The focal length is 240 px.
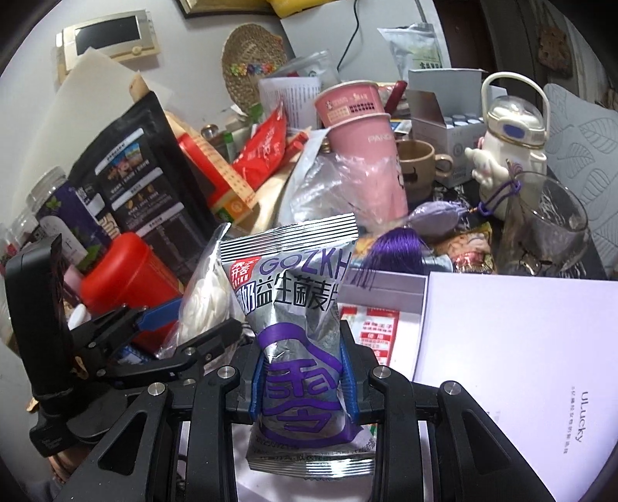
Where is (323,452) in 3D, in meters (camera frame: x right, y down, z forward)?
(0.008, 0.081, 0.078)

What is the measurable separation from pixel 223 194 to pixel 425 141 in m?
0.303

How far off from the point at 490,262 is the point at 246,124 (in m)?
0.533

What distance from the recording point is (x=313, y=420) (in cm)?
7.9

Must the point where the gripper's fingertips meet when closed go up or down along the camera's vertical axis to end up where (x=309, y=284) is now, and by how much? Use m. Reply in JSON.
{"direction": "up", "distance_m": 0.028}

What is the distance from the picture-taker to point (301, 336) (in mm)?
89

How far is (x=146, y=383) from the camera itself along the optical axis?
0.337 feet

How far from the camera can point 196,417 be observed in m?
0.053

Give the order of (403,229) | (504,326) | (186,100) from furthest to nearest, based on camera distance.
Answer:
(186,100), (403,229), (504,326)

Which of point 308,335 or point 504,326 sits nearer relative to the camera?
point 308,335

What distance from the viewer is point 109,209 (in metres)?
0.215

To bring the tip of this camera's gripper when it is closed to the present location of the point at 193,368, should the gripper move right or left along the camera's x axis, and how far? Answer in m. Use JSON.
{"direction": "left", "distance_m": 0.064}

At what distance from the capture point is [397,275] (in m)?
0.179

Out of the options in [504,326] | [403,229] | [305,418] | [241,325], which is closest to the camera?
[305,418]

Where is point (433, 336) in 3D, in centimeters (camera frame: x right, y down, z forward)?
(8.5, 4.8, 13.4)

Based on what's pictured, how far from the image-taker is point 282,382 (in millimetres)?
81

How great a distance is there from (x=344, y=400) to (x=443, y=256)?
152 mm

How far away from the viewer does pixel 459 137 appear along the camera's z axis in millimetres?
257

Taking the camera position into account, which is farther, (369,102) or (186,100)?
(186,100)

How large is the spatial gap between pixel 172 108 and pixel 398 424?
1.959 feet

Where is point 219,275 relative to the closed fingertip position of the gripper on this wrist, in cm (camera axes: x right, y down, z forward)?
(-6.3, -2.8, 3.9)

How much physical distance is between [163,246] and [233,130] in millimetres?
366

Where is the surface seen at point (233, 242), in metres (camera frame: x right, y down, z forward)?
(-0.034, -0.010, 0.112)

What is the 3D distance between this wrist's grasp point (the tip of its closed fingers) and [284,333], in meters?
0.045

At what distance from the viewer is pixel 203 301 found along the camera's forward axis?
159 mm

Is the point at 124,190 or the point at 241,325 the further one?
the point at 124,190

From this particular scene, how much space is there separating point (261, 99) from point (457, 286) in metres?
0.424
